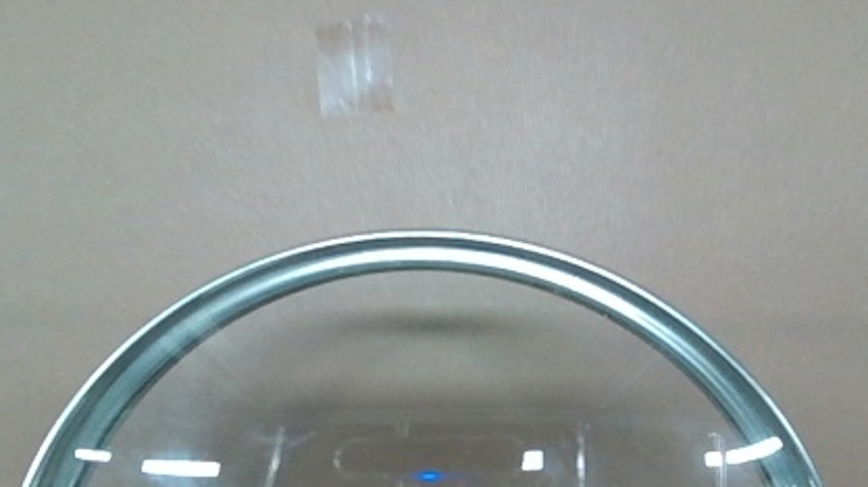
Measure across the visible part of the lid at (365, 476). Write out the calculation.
Actual size ≈ 16.4 cm
Endpoints: (29, 473), (815, 480)
Size in pixels = sqrt((815 - 29)^2 + (480 - 473)^2) = 786 px
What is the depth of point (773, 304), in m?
0.263
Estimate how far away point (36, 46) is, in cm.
24.9
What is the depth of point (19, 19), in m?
0.248
